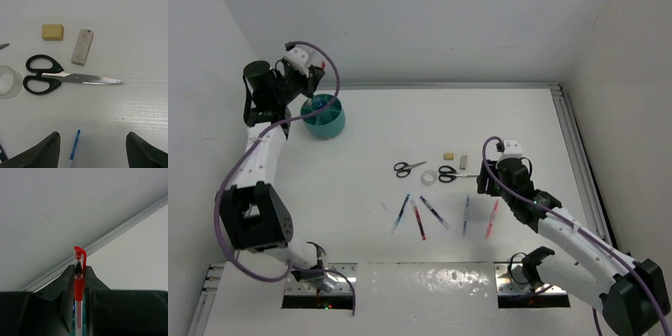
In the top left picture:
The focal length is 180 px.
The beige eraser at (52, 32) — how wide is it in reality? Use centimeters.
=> Close to 3.5 centimetres.
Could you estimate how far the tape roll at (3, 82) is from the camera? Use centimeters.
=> Maybe 29.6 centimetres.
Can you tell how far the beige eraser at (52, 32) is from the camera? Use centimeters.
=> Its depth is about 28.0 centimetres.
